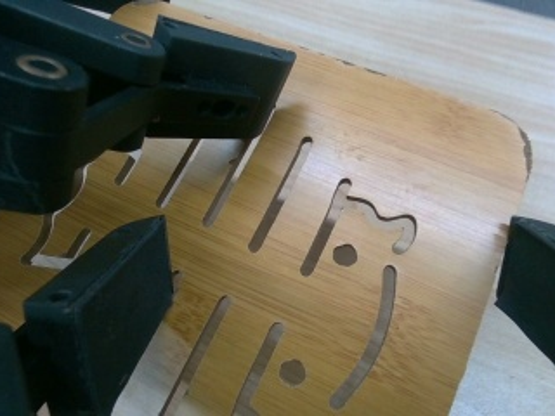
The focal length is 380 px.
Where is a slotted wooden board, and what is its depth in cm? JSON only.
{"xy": [424, 151], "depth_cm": 9.2}
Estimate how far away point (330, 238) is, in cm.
8.9
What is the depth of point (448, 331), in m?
0.081
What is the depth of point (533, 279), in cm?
7.9
